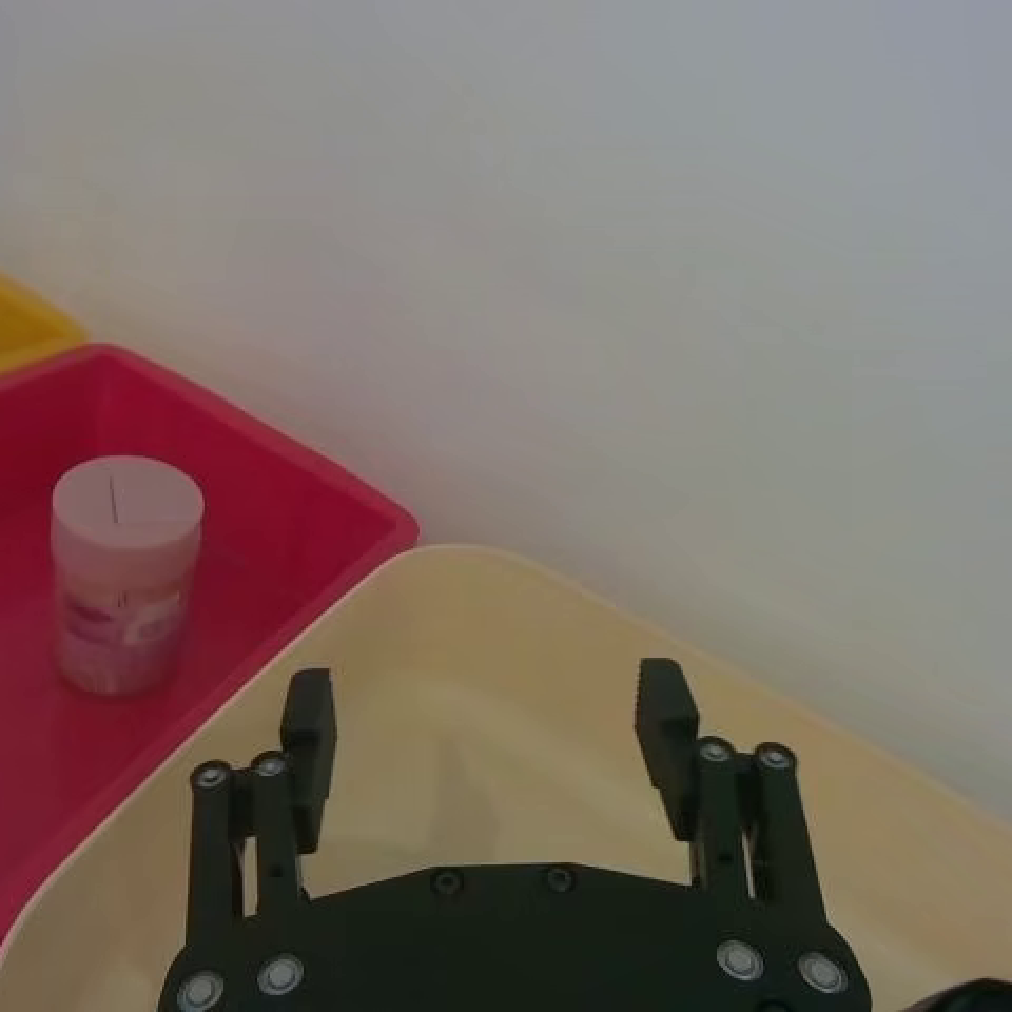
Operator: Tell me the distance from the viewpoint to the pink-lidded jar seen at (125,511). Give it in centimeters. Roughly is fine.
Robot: 27
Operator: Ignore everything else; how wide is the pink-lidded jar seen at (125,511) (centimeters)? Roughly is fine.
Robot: 4
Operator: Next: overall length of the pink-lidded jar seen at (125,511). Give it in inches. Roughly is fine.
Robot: 3
